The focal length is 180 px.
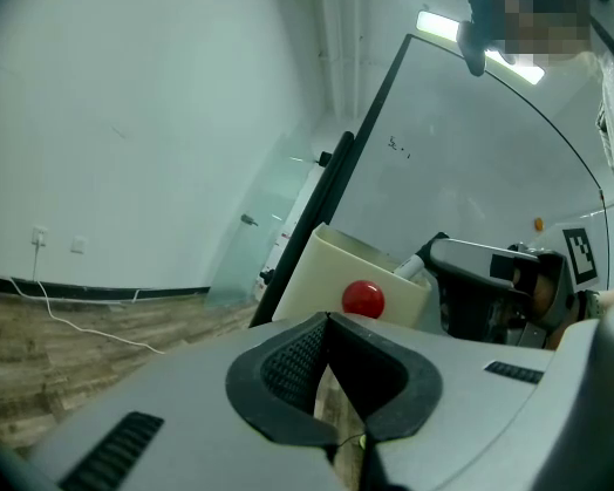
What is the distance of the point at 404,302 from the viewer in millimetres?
127

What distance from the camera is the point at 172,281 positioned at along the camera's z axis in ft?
4.886

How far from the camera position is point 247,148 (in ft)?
5.133

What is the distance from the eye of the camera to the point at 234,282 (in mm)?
2190

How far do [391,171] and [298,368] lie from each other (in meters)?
0.283

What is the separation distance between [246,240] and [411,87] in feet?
6.938

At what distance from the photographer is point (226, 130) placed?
1286 mm

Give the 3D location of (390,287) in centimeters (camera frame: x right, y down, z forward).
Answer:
(6.5, 3.4, 12.9)

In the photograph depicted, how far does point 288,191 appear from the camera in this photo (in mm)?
2423

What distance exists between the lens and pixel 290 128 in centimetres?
190.7

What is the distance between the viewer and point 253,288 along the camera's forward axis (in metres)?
2.550

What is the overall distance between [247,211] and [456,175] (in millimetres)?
1968

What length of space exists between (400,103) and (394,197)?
0.217 metres

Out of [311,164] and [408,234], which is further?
[311,164]

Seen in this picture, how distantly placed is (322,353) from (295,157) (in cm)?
246.4

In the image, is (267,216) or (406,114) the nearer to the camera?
(406,114)

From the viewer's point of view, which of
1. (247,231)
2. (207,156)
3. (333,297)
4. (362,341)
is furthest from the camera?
(247,231)

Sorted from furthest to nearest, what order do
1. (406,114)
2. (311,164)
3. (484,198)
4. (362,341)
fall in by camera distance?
(311,164), (406,114), (484,198), (362,341)

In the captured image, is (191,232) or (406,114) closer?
(406,114)

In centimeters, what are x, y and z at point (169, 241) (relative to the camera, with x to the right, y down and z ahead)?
(-115.8, -1.0, 131.4)

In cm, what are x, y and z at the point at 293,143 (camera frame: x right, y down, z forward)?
(-19.4, -130.0, 205.4)

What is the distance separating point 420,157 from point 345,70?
2.659 metres

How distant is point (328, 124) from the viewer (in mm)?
2457
